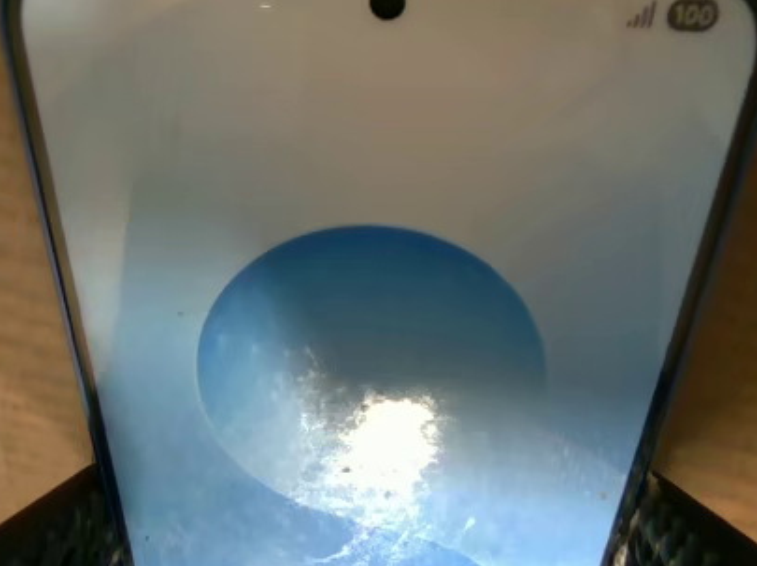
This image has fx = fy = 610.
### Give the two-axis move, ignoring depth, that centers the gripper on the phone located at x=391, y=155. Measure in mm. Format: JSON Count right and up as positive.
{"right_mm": 2, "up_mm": 57}

